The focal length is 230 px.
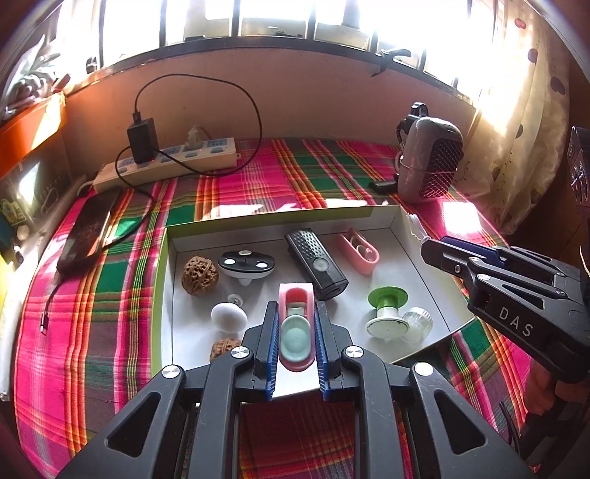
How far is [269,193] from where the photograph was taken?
0.284 meters

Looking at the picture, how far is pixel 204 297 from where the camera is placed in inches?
6.84

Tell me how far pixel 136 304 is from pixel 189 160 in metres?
0.227

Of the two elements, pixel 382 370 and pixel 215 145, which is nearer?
pixel 382 370

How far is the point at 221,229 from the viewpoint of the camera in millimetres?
195

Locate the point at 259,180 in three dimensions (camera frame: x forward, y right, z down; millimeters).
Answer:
(304, -49, -98)

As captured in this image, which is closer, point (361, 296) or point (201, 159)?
point (361, 296)

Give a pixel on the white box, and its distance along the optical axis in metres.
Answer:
[405,270], 0.214 metres

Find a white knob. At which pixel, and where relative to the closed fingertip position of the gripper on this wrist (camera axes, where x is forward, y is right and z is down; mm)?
(229, 316), offset (13, -44, 10)

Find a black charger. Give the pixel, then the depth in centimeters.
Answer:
(143, 140), 26.2 centimeters

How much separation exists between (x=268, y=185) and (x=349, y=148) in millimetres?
238

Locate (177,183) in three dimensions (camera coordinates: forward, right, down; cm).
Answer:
(28.9, -17.1, -9.7)

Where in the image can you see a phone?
[90, 228]

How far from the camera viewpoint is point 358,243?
214mm

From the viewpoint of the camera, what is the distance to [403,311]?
0.182m

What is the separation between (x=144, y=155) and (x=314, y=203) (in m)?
0.280

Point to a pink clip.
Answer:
(358, 250)

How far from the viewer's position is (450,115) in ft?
1.426

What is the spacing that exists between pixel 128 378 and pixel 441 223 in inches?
16.06

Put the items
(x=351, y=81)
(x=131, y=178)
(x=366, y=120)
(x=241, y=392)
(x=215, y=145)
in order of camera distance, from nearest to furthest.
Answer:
(x=241, y=392) < (x=131, y=178) < (x=215, y=145) < (x=351, y=81) < (x=366, y=120)

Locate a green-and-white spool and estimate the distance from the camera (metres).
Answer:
(387, 310), 0.154 metres

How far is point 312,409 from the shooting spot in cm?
12.5

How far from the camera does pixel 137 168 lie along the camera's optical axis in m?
0.277
